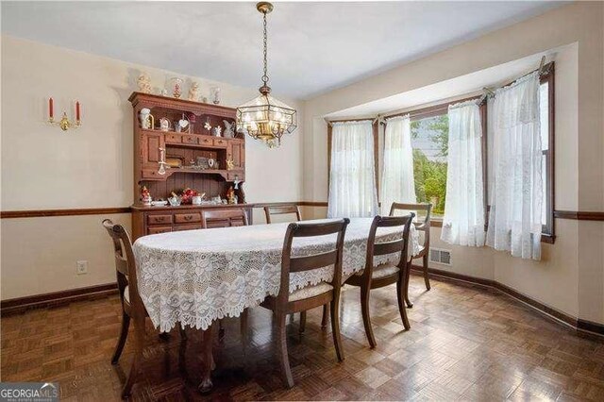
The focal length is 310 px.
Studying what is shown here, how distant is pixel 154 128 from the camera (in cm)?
344

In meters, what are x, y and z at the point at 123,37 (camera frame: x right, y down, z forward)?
(-1.65, -1.51, 2.90)

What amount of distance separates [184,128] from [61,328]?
230 cm

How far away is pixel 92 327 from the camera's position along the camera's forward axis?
255 cm

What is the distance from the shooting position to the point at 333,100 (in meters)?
4.53

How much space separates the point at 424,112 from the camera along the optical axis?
4.08m

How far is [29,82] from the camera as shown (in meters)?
2.96

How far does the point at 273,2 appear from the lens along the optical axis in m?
2.38

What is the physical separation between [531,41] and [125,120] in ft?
13.0

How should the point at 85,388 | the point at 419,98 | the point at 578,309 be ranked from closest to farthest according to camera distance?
the point at 85,388 → the point at 578,309 → the point at 419,98

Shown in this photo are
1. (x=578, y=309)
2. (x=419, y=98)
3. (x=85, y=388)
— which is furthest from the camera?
(x=419, y=98)

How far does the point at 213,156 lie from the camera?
13.2 feet

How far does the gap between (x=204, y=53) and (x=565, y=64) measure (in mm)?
3253

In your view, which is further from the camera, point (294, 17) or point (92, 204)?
point (92, 204)

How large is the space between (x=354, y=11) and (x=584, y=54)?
5.82 feet

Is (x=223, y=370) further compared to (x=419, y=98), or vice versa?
(x=419, y=98)

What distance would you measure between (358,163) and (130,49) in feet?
10.1

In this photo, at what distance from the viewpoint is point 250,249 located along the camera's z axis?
1.76 meters

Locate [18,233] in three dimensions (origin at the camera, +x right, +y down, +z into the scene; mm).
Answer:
(-2642, 303, 2930)

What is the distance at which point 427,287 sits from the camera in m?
3.47

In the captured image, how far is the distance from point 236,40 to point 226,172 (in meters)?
1.50

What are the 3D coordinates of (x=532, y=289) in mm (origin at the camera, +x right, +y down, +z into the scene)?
(2140, 818, 2916)

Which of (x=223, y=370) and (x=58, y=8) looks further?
(x=58, y=8)
